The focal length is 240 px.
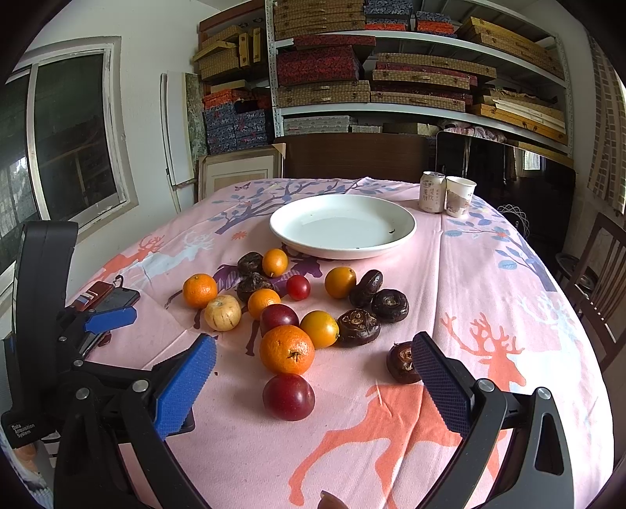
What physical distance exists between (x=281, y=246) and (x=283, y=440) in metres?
0.304

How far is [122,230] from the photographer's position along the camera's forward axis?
1.036 meters

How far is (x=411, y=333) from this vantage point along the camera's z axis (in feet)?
0.750

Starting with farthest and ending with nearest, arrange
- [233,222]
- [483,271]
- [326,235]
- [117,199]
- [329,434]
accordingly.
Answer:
[117,199]
[233,222]
[326,235]
[483,271]
[329,434]

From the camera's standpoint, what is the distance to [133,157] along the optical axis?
3.285 ft

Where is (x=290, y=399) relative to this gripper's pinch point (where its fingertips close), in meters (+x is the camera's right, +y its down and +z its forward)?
(-0.018, 0.055, 0.019)

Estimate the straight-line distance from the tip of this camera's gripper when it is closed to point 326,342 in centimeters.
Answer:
8.7

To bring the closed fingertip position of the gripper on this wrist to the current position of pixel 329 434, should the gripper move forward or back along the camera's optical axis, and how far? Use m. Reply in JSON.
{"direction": "forward", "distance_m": 0.019}

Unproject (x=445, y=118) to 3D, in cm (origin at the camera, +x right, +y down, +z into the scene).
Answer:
(71.4, -81.7, 99.3)

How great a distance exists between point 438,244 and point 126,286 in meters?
0.550

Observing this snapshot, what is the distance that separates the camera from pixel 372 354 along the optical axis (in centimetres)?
21.3

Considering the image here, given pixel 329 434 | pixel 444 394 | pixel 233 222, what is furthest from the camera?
pixel 233 222

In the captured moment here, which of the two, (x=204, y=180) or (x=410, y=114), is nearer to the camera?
(x=410, y=114)

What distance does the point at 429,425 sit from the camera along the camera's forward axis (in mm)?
141

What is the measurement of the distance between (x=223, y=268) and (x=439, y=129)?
139.9cm

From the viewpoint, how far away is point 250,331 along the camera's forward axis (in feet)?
0.821

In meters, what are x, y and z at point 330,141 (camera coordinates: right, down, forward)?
(0.090, -0.702, 1.220)

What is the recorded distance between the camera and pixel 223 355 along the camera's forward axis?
8.54 inches

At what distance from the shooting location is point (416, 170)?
1.133 m

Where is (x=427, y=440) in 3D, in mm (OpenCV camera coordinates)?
(84, 129, 131)

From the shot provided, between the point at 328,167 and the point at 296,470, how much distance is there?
1.362 meters

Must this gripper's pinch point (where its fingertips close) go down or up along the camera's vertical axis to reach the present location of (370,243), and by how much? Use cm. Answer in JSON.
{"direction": "up", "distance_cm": 7.4}

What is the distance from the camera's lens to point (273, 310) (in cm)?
22.2

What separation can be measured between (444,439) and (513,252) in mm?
355

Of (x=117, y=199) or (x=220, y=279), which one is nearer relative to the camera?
(x=220, y=279)

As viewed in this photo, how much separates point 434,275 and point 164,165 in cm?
160.4

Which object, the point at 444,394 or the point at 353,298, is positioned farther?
the point at 353,298
